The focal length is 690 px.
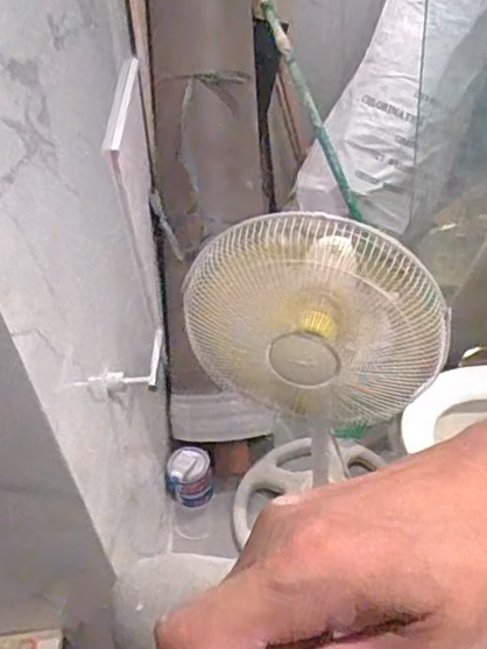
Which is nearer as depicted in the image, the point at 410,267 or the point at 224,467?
the point at 410,267

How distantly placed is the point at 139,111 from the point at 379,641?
1737 millimetres

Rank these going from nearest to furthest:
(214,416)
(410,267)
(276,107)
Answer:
(410,267), (214,416), (276,107)

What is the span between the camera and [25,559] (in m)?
1.28

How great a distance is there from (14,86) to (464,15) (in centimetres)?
123.6

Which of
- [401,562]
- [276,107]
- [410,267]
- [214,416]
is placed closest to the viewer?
[401,562]

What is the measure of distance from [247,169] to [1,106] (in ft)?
3.36

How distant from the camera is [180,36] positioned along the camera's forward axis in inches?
71.92

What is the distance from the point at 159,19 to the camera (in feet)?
5.95

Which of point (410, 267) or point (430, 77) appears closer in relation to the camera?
point (410, 267)

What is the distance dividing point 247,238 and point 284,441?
0.89 m

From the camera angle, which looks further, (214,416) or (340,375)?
(214,416)

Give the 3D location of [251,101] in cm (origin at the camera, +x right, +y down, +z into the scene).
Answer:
(2.3, -57.6, 180.9)

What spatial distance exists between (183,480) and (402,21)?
4.419ft

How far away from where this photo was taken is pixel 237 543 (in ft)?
5.70

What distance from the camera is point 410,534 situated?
8.20 inches

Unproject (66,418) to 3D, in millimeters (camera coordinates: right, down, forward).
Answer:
(-273, 148, 1093)

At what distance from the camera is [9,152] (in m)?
0.88

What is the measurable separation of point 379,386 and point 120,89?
0.95 meters

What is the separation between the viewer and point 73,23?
4.083 ft

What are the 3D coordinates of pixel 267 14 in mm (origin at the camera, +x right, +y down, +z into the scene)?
(63, -783, 1768)

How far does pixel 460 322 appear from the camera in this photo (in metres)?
1.87

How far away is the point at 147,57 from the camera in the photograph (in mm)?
1851
